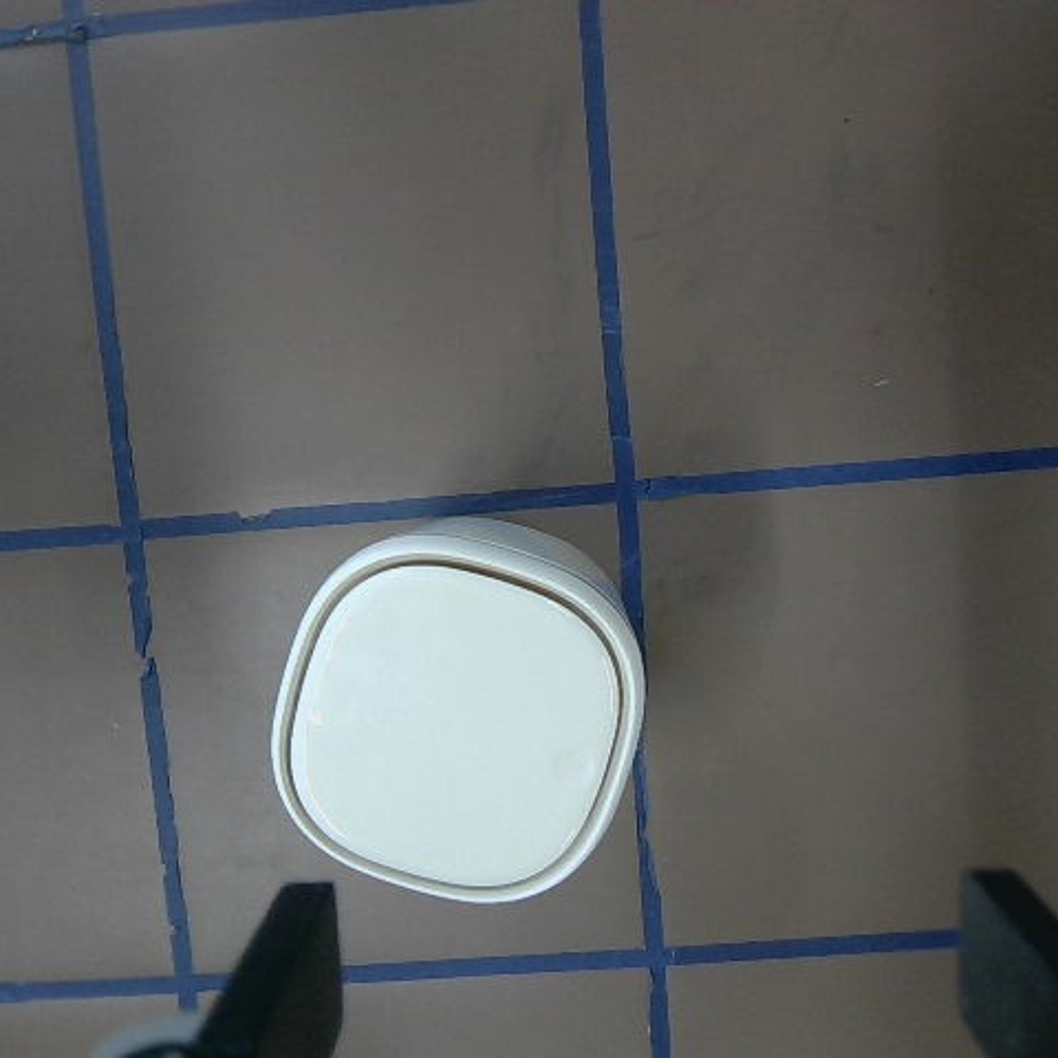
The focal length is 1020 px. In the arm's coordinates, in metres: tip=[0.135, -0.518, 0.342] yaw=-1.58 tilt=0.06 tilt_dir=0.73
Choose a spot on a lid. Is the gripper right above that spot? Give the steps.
Lid: at (457, 704)
Spot straight below the gripper: (625, 662)
Error right in the picture ~ -0.061 m
Error up in the picture ~ -0.014 m
Picture right, in the arm's axes = (cos(yaw), sin(yaw)) = (cos(-1.58), sin(-1.58)) = (-0.009, -1.000)
Picture up, in the arm's axes = (-sin(yaw), cos(yaw)) = (1.000, -0.009)
Move = error right * picture right + error up * picture up = -0.061 * (-0.009, -1.000) + (-0.014) * (1.000, -0.009) = (-0.013, 0.061) m
New position = tip + move = (0.135, -0.518) + (-0.013, 0.061) = (0.122, -0.457) m
Distance to move = sqrt((-0.013)**2 + 0.061**2) = 0.062 m
Lined up (within 0.02 m)? 0.062 >= 0.02, so no
